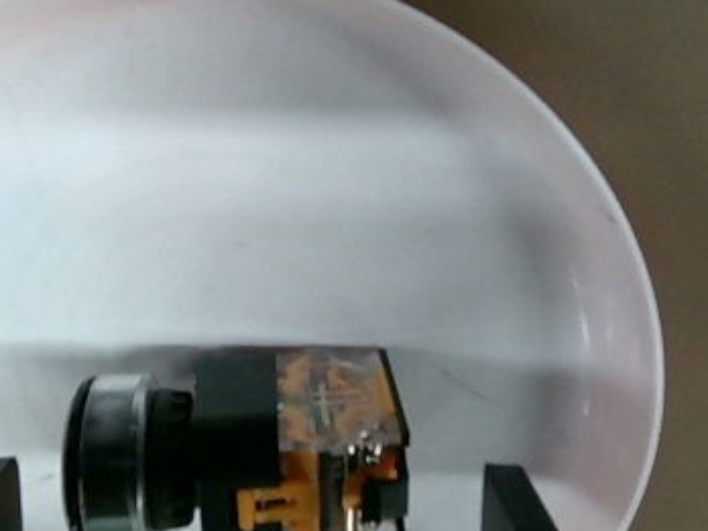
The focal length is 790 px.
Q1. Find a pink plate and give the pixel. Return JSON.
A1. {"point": [161, 114]}

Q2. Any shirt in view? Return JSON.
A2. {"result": false}

